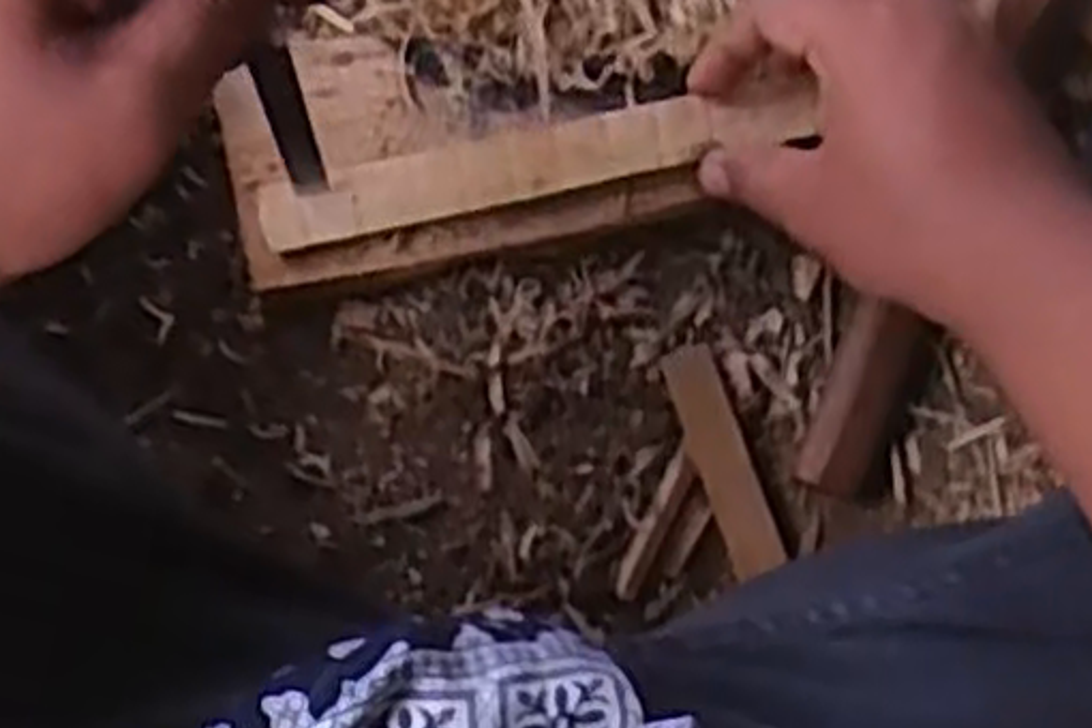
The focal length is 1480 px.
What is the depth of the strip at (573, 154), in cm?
50.8
